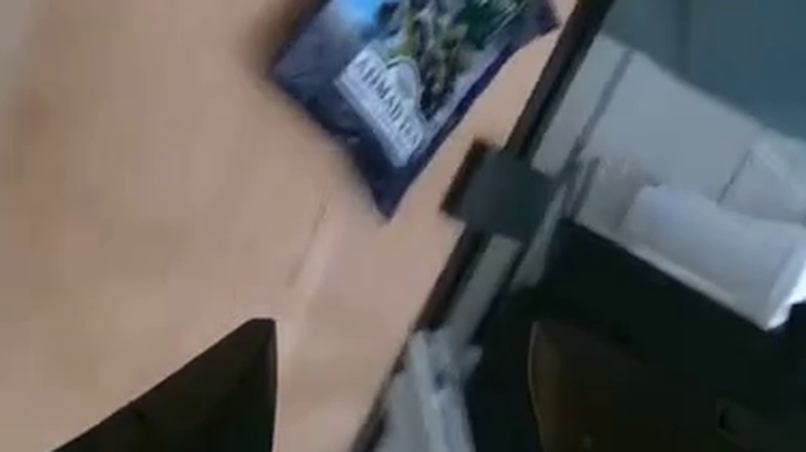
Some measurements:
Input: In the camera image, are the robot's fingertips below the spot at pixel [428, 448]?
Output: no
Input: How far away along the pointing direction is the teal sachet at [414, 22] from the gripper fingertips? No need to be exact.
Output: roughly 0.07 metres
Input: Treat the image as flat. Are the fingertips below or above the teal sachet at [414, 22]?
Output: below
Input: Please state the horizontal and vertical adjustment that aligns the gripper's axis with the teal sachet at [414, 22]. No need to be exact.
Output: right by 0.01 metres, up by 0.05 metres
